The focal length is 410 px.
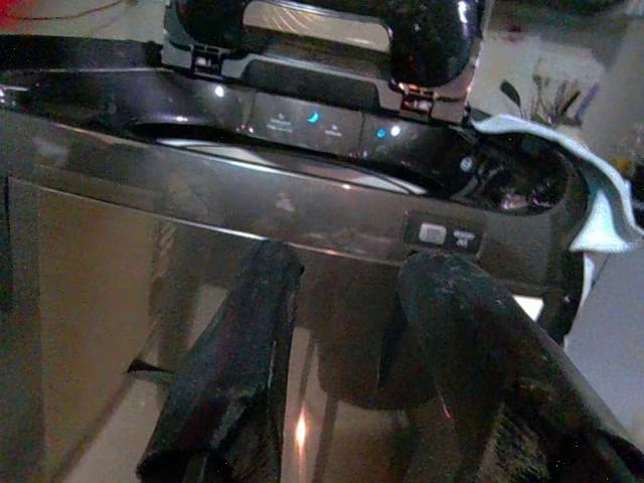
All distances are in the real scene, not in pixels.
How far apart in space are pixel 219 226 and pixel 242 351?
0.259m

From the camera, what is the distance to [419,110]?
0.516 meters

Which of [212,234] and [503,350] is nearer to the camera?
[503,350]

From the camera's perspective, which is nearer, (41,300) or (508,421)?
(508,421)

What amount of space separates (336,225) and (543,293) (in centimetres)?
16.5

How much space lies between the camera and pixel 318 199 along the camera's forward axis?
11.87 inches

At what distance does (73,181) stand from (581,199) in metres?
0.372

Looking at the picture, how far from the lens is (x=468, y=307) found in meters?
0.072

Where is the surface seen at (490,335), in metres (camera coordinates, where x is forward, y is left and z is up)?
(0.066, -0.027, -0.016)

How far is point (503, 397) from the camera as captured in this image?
6.1cm

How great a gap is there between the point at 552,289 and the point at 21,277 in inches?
16.80

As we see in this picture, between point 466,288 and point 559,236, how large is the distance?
0.874 ft

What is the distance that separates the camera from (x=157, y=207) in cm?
30.9

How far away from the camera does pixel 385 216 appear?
11.88 inches

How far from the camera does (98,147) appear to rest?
0.302 metres

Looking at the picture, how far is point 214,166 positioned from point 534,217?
23.8 cm

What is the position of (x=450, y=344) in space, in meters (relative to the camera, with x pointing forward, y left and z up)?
(0.075, -0.024, -0.020)

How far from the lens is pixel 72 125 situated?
30.1cm

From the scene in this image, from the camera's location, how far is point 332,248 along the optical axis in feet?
0.999

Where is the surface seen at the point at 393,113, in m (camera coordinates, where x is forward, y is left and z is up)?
(0.553, -0.097, 0.168)

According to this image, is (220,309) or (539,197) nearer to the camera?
(220,309)
